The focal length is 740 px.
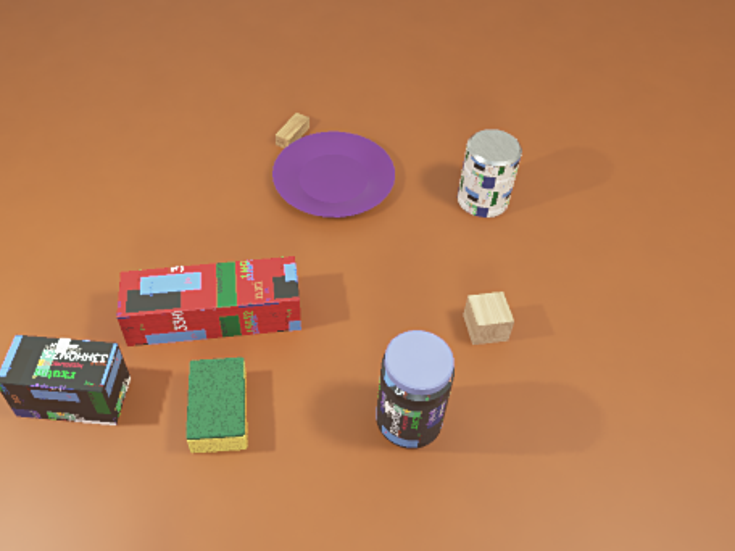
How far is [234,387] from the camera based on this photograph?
84.8 centimetres

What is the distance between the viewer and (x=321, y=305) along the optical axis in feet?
3.190

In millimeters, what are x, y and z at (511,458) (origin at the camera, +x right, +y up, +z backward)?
(159, -202, -857)

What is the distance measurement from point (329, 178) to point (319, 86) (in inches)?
9.06

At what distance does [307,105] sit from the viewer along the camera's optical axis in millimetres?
1222

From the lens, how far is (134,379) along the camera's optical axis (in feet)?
2.925

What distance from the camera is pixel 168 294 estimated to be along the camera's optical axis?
89.1 centimetres

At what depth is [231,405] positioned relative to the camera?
0.835 meters

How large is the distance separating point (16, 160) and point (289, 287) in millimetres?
535

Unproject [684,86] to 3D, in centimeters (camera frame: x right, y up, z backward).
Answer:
(53.9, 32.5, -129.0)

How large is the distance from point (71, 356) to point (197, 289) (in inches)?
6.49

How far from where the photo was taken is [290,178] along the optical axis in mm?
1101

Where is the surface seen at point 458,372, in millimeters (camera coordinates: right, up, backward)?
(109, -117, -921)

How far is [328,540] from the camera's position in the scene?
790mm

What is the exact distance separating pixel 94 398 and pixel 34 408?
86mm

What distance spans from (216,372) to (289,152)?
0.410m

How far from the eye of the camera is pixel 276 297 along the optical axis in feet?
2.939
